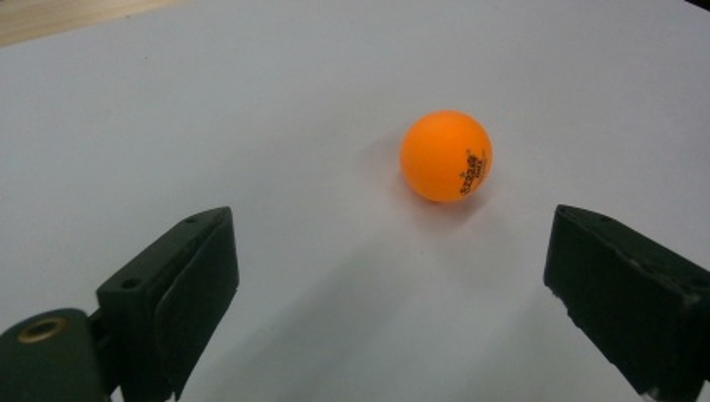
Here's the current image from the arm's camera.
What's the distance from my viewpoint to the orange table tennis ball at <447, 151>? Roughly 14.5 cm
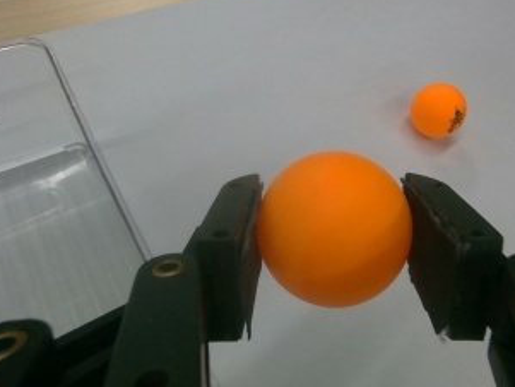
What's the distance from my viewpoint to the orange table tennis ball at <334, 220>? Roughly 7.1 cm
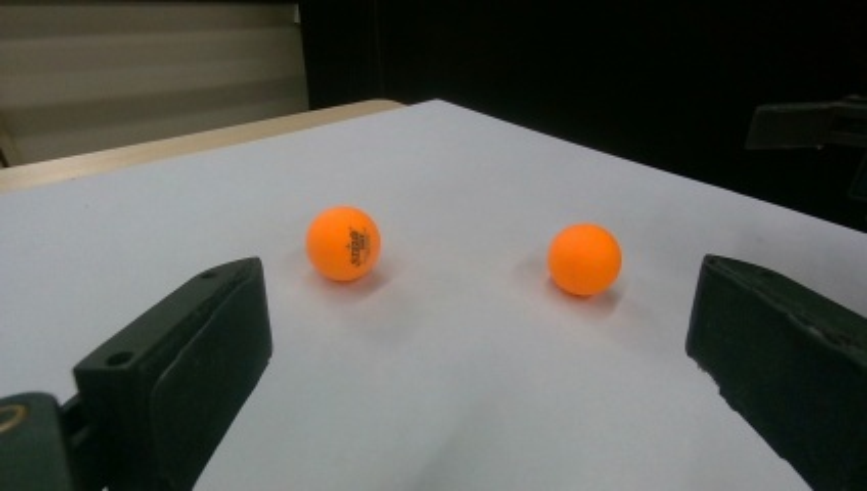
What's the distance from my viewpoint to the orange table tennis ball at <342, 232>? Roughly 22.6 cm
